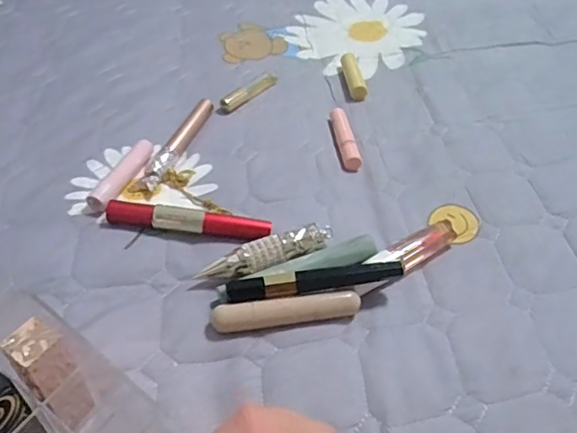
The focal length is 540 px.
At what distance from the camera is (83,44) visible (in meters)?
0.589

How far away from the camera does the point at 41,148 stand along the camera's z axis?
0.481 meters

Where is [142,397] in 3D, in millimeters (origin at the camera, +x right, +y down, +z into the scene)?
(-90, 112, 338)

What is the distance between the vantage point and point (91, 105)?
20.93 inches

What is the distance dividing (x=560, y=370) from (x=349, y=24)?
0.490 m

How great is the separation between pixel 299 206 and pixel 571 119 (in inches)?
12.84

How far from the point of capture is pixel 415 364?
0.368 m

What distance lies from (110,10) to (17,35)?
0.107 meters

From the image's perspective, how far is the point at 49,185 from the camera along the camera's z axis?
454 mm

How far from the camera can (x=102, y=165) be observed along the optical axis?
0.477 metres

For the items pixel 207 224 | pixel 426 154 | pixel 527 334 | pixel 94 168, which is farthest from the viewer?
pixel 426 154

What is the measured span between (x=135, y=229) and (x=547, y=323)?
0.318 meters

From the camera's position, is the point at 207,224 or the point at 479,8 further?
the point at 479,8

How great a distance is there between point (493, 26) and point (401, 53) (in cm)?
17.2

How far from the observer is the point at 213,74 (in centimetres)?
58.4

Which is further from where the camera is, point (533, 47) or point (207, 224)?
point (533, 47)

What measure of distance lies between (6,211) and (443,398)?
0.357 metres

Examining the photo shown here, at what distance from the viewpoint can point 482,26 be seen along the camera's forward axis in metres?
0.719

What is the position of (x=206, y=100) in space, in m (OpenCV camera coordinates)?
(-0.082, -0.117, 0.536)

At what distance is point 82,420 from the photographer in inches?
12.68

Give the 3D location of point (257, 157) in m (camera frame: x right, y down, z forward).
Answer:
(-0.029, -0.056, 0.505)

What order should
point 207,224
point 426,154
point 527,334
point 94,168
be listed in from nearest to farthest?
point 527,334 → point 207,224 → point 94,168 → point 426,154

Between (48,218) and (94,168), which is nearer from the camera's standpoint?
(48,218)
